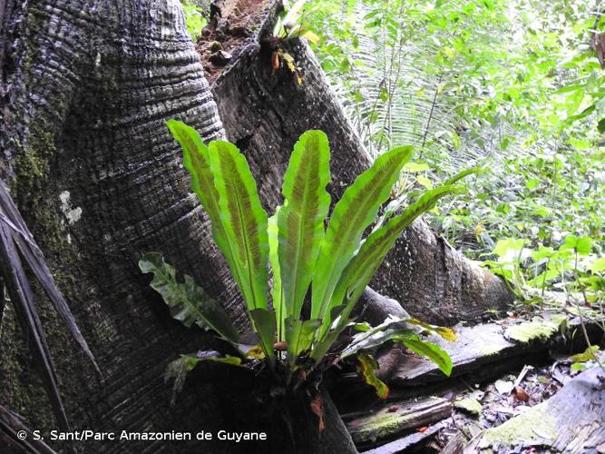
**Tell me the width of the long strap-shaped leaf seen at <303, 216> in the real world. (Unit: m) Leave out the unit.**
0.15

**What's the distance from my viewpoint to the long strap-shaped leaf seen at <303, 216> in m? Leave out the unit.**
2.50

